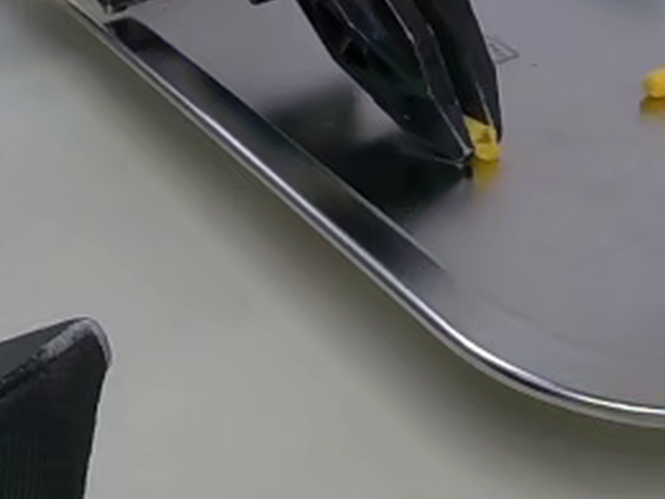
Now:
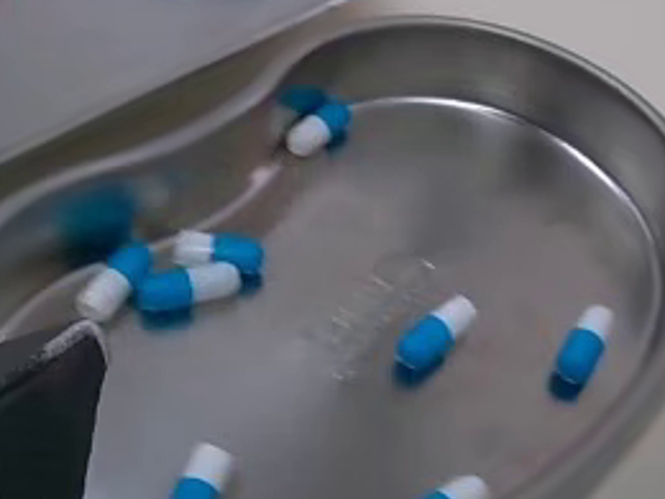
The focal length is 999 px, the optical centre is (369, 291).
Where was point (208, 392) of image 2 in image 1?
out of view
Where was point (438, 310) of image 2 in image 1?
out of view
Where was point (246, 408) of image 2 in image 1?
out of view
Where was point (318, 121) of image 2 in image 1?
out of view
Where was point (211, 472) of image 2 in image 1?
out of view
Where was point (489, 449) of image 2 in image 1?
out of view
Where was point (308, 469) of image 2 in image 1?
out of view
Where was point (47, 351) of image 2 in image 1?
on the gripper
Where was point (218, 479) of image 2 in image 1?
out of view
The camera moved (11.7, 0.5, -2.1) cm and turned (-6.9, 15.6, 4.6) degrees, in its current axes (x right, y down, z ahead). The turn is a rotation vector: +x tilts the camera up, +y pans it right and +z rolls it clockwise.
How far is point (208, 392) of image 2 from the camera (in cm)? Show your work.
In image 1: out of view, so can't triangulate
Depth ≈ 18.9 cm
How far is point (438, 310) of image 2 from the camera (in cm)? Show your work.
In image 1: out of view, so can't triangulate
Depth ≈ 20.7 cm
